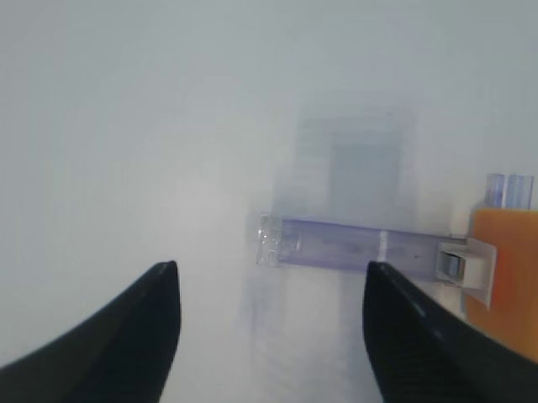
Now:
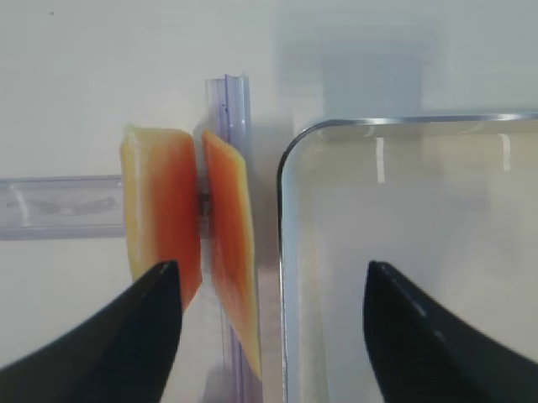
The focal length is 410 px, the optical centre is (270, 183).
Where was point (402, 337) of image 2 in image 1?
on the gripper
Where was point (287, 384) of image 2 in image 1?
out of view
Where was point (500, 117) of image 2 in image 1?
out of view
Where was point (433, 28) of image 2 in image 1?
out of view
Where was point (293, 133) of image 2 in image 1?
out of view
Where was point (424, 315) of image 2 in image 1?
on the gripper
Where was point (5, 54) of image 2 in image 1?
[344, 133]
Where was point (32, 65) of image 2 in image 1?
[362, 143]
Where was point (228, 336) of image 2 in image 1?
hidden
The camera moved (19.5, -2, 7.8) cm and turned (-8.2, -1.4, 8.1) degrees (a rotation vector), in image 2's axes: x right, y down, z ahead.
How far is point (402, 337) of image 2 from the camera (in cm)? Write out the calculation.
Same point in image 1: it moves with the camera, so can't triangulate
Estimated depth ≈ 9.1 cm
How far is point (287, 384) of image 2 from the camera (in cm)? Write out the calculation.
Same point in image 1: out of view, so can't triangulate
Estimated depth ≈ 24.8 cm
